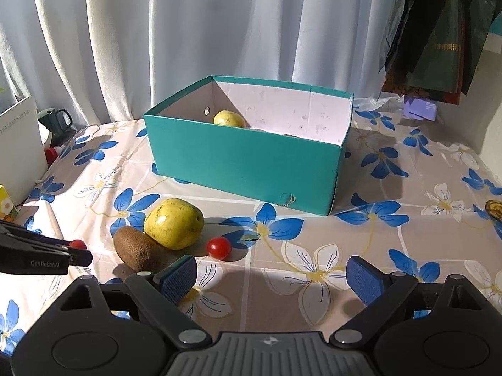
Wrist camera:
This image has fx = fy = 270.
For a two-finger grasp, how wide is the tomato?
A) 0.1 inches
B) 0.3 inches
C) 1.1 inches
D) 0.5 inches
C) 1.1 inches
Depth estimate for the dark mug, please.
A) 20.8 inches
B) 14.3 inches
A) 20.8 inches
Could you check which is nearer to the camera, the tomato or the box?
A) the box
B) the tomato
B) the tomato
How far does the kiwi lie from the point of view of this shot?
A) 9.9 inches
B) 6.5 inches
A) 9.9 inches
